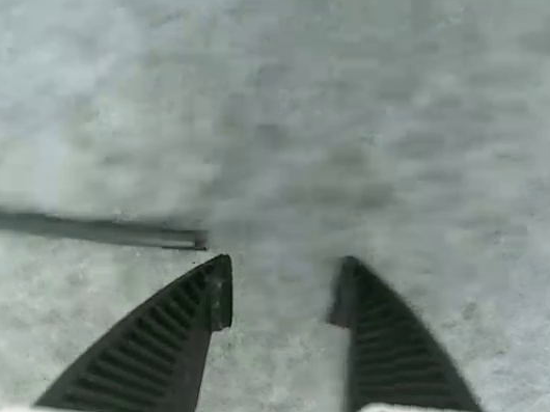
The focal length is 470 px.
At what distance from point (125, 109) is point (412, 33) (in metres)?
0.070

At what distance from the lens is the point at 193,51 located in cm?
10.7

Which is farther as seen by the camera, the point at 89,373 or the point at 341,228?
the point at 341,228

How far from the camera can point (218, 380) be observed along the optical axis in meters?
0.141

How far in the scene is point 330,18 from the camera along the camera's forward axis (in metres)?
0.105

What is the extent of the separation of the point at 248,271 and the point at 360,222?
1.30 inches

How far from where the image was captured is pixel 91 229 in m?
0.122

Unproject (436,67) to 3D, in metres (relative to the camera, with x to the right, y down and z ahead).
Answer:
(0.038, -0.032, 0.109)

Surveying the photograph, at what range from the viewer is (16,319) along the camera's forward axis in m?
0.134

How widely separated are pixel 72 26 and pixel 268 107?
0.048 m

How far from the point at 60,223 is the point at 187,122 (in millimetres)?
43

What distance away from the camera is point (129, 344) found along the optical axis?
0.093 m

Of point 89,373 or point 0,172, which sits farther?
point 0,172

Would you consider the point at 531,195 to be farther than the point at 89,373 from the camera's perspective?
Yes

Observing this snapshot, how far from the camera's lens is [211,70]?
109 millimetres

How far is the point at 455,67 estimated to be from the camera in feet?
0.358

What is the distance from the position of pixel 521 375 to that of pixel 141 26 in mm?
143

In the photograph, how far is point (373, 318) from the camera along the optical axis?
0.105 m

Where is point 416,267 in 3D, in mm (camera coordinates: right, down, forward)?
(39, 17, 128)

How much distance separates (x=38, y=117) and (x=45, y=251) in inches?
1.43

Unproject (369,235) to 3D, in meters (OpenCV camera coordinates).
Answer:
(0.025, 0.008, 0.124)
